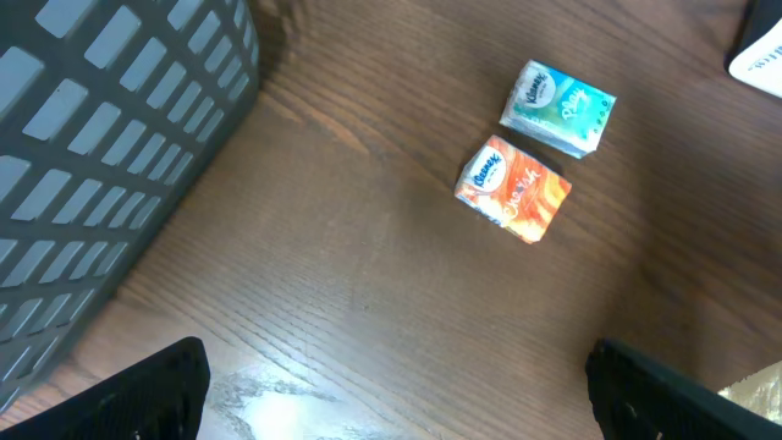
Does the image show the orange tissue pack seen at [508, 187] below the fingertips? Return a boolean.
False
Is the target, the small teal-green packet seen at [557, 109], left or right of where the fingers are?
right
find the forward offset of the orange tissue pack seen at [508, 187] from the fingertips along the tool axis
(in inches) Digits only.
8.2
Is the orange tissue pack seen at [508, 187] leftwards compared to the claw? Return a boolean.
False
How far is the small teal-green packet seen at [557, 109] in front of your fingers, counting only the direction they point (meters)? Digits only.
0.242
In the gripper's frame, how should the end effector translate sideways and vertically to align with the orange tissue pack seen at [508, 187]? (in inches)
right: 3.4; down: 1.4
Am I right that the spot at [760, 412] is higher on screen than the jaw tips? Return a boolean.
False
